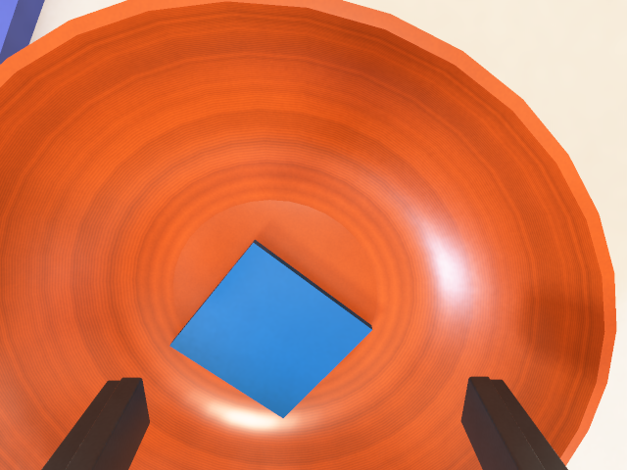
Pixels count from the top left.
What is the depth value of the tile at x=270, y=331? That's 15.7 centimetres.
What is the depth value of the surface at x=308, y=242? That's 15.0 centimetres.
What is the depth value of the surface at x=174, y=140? That's 12.8 centimetres.
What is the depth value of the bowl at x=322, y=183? That's 14.1 centimetres.
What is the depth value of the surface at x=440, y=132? That's 11.1 centimetres.
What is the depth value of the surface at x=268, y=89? That's 11.5 centimetres.
